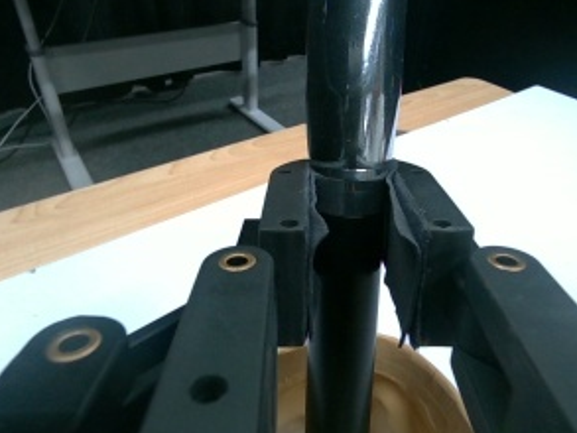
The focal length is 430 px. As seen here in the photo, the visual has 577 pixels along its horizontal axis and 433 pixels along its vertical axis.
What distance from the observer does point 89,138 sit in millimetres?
1657

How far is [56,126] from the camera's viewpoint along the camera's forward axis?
144.6 centimetres

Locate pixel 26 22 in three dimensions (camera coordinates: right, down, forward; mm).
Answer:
(-737, -548, 1249)

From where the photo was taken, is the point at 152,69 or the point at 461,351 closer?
the point at 461,351

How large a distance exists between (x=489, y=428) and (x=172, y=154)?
1608mm

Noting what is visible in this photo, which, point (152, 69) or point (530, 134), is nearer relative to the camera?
point (530, 134)

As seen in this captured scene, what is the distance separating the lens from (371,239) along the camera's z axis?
0.094m

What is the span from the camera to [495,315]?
2.44 inches

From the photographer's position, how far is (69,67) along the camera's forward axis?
1.424 m

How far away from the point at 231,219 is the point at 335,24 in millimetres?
229

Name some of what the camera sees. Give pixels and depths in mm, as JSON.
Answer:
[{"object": "rod", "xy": [353, 75], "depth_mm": 82}, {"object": "cup", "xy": [412, 392], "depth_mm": 134}]

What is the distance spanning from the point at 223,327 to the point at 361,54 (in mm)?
56

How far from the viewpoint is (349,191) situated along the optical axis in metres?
0.088

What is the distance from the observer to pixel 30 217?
0.326 m

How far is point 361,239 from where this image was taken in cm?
9.3

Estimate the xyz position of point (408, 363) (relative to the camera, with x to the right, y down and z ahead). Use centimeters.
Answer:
(3.8, 4.6, 13.2)

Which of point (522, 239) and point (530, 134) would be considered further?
point (530, 134)

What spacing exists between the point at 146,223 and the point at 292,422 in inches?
8.18
